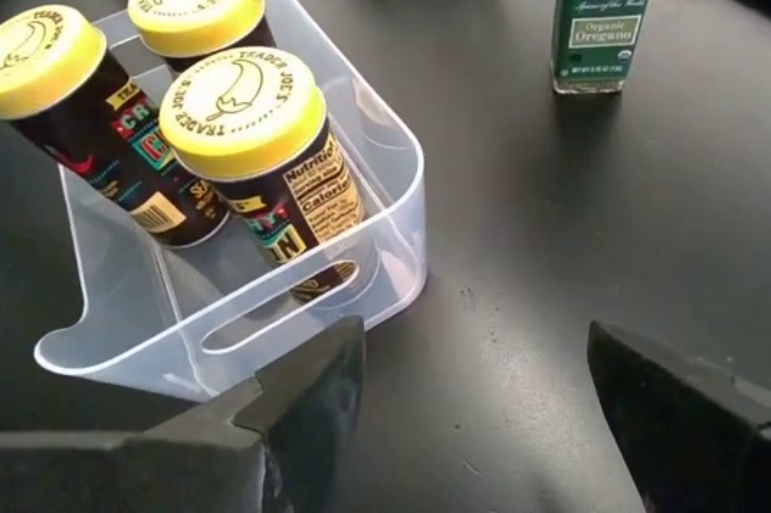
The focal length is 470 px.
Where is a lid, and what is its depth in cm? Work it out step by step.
Location: (243, 112)
Endpoints: (171, 144), (313, 78)
Size in pixels = sqrt((313 - 171)**2 + (144 - 78)**2) = 157 px
Physical size ~ 4.7 cm
Distance from the camera = focal length * physical size / size in pixels = 470 * 4.7 / 157 = 14.1 cm
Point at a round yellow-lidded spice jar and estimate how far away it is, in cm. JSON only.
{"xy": [189, 25], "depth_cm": 17.0}
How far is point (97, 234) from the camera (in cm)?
21.2
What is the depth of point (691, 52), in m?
0.30
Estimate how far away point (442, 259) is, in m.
0.24
